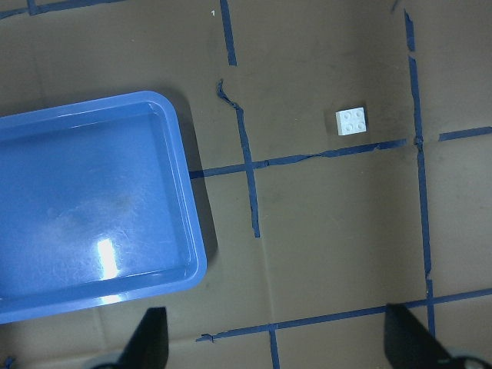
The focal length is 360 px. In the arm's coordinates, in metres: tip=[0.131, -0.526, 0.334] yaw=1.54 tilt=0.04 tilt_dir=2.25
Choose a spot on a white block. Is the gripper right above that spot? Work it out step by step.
White block: at (350, 121)
Where the gripper would land: (249, 206)
Gap right in the picture ~ 0.134 m
Gap up in the picture ~ 0.112 m
Picture right, in the arm's axes = (cos(yaw), sin(yaw)) = (cos(1.54), sin(1.54)) = (0.031, 1.000)
Picture up, in the arm's axes = (-sin(yaw), cos(yaw)) = (-1.000, 0.031)
Move = gap right * picture right + gap up * picture up = 0.134 * (0.031, 1.000) + 0.112 * (-1.000, 0.031) = (-0.108, 0.137) m
New position = tip + move = (0.131, -0.526) + (-0.108, 0.137) = (0.023, -0.389) m
Distance to move = sqrt((-0.108)**2 + 0.137**2) = 0.174 m
Lined up (within 0.02 m)? 0.174 >= 0.02, so no
